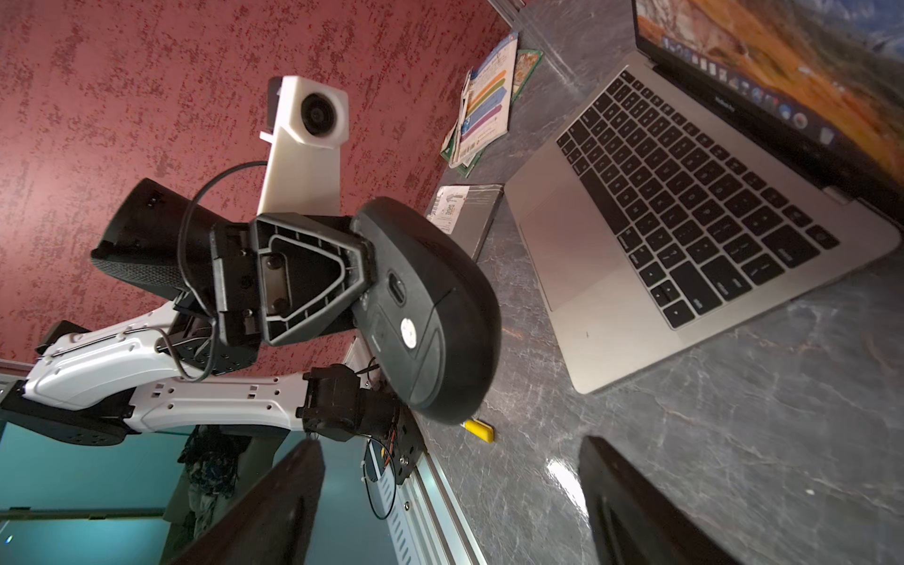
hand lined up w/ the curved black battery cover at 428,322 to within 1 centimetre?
no
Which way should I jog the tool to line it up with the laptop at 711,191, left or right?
right
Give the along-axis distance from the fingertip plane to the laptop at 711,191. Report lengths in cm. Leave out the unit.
19.5
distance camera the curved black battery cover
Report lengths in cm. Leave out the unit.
10.6
